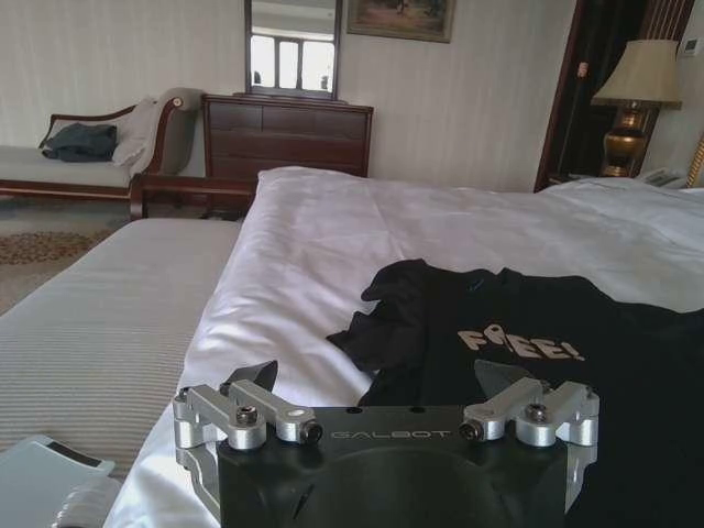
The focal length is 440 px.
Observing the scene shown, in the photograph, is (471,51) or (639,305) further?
(471,51)

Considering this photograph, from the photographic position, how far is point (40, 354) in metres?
0.75

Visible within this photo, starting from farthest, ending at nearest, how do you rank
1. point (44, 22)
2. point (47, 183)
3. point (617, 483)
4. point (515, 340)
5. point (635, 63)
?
point (44, 22), point (47, 183), point (635, 63), point (515, 340), point (617, 483)

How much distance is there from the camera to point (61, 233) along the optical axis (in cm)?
266.6

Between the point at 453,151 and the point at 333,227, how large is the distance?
295.8cm

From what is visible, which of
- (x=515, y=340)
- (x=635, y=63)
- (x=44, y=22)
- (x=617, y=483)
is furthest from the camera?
(x=44, y=22)

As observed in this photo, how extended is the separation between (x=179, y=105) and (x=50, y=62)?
1.36 m

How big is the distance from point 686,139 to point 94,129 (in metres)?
3.60

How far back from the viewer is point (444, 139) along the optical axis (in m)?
3.64

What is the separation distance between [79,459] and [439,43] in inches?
142.11

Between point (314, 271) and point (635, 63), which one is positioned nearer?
point (314, 271)

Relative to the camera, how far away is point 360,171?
10.439ft

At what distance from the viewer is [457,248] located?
3.073 ft

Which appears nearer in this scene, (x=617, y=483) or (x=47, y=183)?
(x=617, y=483)

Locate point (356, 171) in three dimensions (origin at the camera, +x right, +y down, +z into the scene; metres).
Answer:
(0.019, -0.724, 3.178)

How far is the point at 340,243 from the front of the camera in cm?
90.4

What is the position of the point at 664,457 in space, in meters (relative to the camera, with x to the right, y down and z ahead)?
(0.287, 0.173, 0.398)

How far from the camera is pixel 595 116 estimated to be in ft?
11.34

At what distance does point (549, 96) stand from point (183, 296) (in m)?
3.61

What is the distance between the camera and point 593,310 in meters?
0.67

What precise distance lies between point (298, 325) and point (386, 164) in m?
3.27

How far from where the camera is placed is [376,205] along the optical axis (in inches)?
47.79

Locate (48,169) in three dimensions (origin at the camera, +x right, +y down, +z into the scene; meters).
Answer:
(-1.937, -0.634, 2.722)
